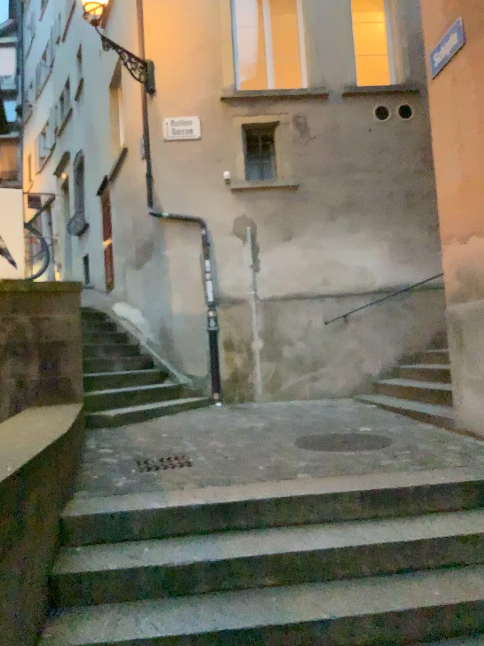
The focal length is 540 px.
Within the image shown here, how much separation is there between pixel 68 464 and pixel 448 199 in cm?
327

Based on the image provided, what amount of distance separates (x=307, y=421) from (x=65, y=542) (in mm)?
2840

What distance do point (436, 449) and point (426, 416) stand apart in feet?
3.99

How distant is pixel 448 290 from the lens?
428 centimetres

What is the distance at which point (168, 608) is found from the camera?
2.23 meters

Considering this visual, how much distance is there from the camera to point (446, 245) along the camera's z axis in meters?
4.23

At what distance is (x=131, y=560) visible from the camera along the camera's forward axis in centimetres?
240

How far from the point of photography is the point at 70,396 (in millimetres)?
4832

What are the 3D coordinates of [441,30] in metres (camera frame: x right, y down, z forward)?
(1.52, -2.17, 4.11)

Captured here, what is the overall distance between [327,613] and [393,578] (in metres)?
0.40

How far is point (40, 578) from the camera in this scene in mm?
2127

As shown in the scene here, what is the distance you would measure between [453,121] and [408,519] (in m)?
2.88

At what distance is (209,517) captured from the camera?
2.73 m

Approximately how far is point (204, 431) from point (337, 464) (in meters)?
1.76

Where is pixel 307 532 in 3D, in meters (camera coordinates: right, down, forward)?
(0.32, 1.03, 2.58)

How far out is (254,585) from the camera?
2.37m

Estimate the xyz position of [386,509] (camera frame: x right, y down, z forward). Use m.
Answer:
(0.74, 0.99, 2.76)

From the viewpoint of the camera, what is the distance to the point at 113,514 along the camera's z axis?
2701mm
